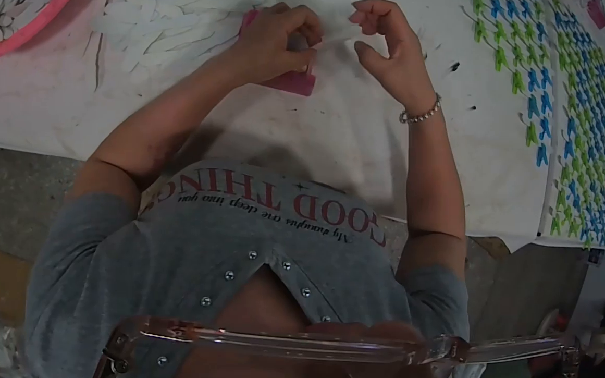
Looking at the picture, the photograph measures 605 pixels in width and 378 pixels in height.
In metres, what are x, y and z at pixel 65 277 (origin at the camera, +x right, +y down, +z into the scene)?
(-0.156, 0.064, 0.167)

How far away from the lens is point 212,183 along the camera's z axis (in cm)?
27.0

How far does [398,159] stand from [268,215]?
29.9cm

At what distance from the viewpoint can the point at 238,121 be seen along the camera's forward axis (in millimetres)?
417

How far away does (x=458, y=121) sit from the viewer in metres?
0.52

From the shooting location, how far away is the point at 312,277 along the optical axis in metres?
0.24

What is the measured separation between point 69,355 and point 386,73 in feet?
1.22

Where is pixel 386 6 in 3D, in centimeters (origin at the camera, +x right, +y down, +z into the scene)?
(9.7, -18.7, 29.2)

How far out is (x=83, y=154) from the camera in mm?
373

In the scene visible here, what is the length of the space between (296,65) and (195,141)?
0.544 feet

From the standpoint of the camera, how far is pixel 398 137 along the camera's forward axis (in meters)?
0.49

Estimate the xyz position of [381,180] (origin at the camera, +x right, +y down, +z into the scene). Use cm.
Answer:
(12.3, -1.2, 48.9)

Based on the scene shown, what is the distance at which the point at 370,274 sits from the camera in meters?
0.27

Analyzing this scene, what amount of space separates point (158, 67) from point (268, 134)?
0.18 meters

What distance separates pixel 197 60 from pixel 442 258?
1.312ft

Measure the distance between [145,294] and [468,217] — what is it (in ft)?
1.87

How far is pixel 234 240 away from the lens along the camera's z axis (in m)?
0.24

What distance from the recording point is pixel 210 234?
0.24 metres
